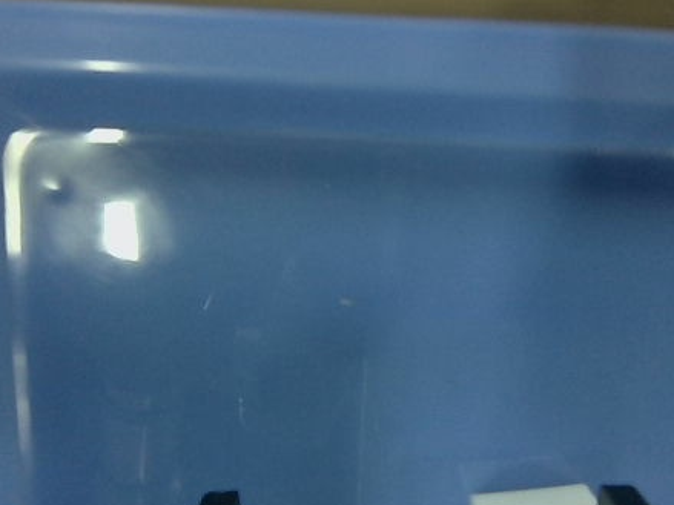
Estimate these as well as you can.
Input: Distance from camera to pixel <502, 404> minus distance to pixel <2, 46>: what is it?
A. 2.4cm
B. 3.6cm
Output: B.
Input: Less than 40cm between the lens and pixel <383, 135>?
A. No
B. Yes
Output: B.
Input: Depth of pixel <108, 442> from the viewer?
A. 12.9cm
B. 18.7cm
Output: B.
